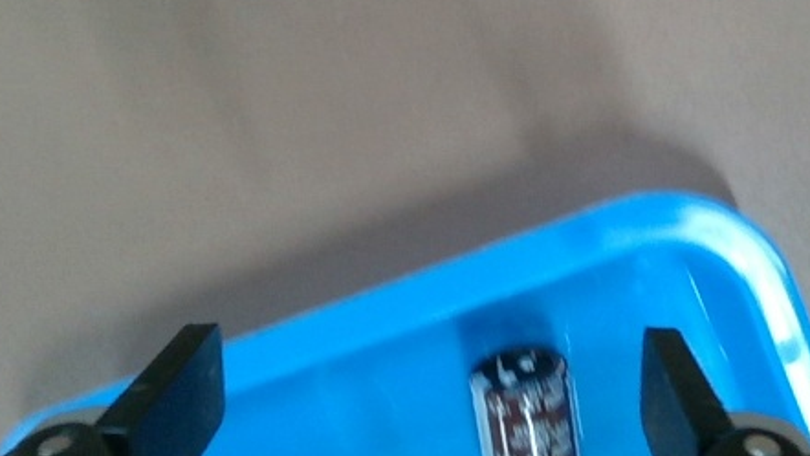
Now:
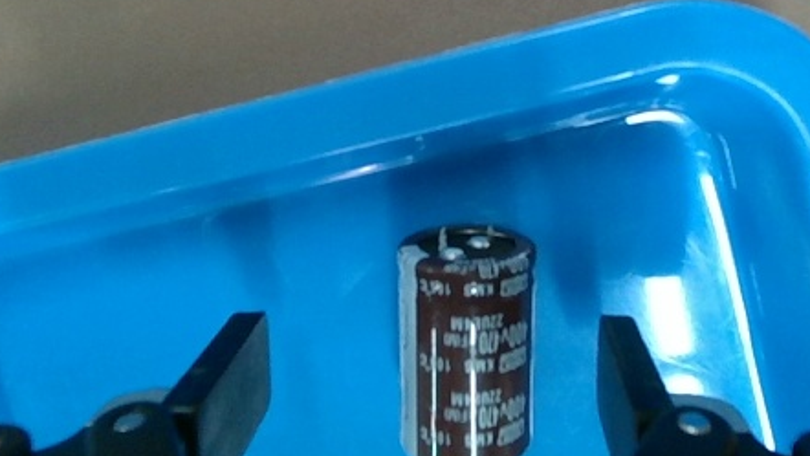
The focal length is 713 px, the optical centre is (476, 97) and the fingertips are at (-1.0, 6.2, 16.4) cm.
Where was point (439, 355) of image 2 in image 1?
[510, 455]
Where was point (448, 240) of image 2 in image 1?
[503, 365]
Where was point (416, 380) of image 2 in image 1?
out of view
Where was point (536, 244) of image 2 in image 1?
[566, 362]
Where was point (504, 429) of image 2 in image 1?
out of view
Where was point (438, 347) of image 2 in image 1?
[508, 449]
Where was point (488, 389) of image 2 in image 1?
out of view
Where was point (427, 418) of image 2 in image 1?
out of view
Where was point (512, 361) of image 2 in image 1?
[561, 453]
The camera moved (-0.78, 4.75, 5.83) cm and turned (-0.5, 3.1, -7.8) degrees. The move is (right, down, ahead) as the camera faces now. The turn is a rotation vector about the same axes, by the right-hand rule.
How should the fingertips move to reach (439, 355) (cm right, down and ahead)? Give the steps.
In image 1: (510, 455)
Lens distortion: small
With the camera's turn undone = (510, 455) rotated by (0.5, -3.1, 7.8) degrees = (423, 446)
Shift in y = 446 - 355 = 91 px
Pixels from centre = 446 - 97 = 349 px
Depth = (focal length * move down - pixels from centre * move ahead) / shift = (713 * 4.75 - 349 * 5.83) / 91 = (3386.75 - 2034.67) / 91 = 1352.08 / 91 = 14.9 cm
Right of the camera = (x - centre x) * depth / focal length = (439 - 476) * 14.9 / 713 = -0.8 cm
Down from the camera = (y - centre y) * depth / focal length = (355 - 97) * 14.9 / 713 = 5.4 cm
From the fingertips = (right, down, depth) - fingertips = (-0.8, 5.4, 14.9) - (-1.0, 6.2, 16.4) = (0.2, -0.8, -1.5) cm
Between the fingers? yes
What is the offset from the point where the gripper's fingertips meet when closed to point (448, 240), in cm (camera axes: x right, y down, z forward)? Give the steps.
In image 1: (503, 365)
Lens distortion: small
With the camera's turn undone = (503, 365) rotated by (0.5, -3.1, 7.8) degrees = (428, 357)
Shift in y = 357 - 240 = 117 px
Pixels from centre = 357 - 97 = 260 px
Depth = (focal length * move down - pixels from centre * move ahead) / shift = (713 * 4.75 - 260 * 5.83) / 117 = (3386.75 - 1515.8) / 117 = 1870.95 / 117 = 16.0 cm
Right of the camera = (x - centre x) * depth / focal length = (448 - 476) * 16.0 / 713 = -0.6 cm
Down from the camera = (y - centre y) * depth / focal length = (240 - 97) * 16.0 / 713 = 3.2 cm
From the fingertips = (right, down, depth) - fingertips = (-0.6, 3.2, 16.0) - (-1.0, 6.2, 16.4) = (0.4, -3.0, -0.4) cm
Between the fingers? no
